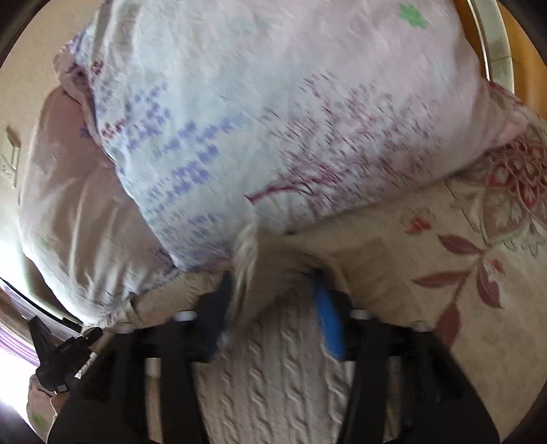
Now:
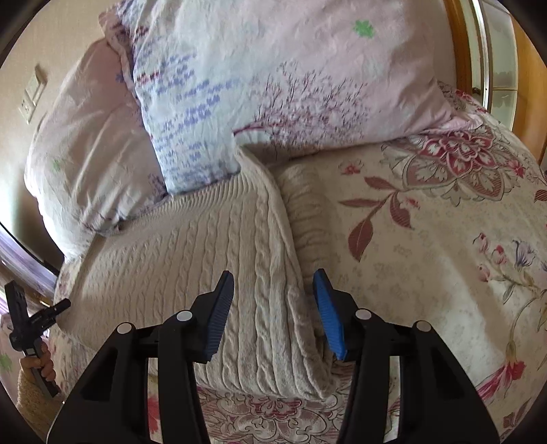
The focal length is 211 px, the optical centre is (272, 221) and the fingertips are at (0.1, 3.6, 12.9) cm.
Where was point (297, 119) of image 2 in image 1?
[347, 167]
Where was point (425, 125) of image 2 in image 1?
[489, 144]
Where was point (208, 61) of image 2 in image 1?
[185, 90]
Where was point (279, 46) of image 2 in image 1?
[298, 48]
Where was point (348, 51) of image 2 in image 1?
[404, 50]
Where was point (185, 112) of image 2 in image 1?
[171, 174]
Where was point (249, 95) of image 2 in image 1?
[262, 138]
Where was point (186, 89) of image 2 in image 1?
[165, 139]
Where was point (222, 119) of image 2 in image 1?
[228, 180]
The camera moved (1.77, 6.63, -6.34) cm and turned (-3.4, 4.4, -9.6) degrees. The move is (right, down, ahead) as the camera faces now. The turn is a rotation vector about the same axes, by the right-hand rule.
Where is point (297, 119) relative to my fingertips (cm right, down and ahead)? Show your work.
Same point in image 1: (347, 167)
Lens distortion: too large to triangulate
Depth by eye ≈ 18.5 cm
Right of the camera ≈ 2.4 cm
Down from the camera ≈ -9.9 cm
Offset = (right, down, depth) − fingertips = (2.4, -9.9, 18.5) − (0.1, 3.6, 12.9) = (2.3, -13.5, 5.6) cm
Between the fingers? no
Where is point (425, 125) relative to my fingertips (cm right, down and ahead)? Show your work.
Same point in image 1: (489, 144)
Lens distortion: too large to triangulate
Depth by eye ≈ 17.2 cm
Right of the camera ≈ 17.2 cm
Down from the camera ≈ -10.9 cm
Offset = (right, down, depth) − fingertips = (17.2, -10.9, 17.2) − (0.1, 3.6, 12.9) = (17.1, -14.5, 4.3) cm
Between the fingers? no
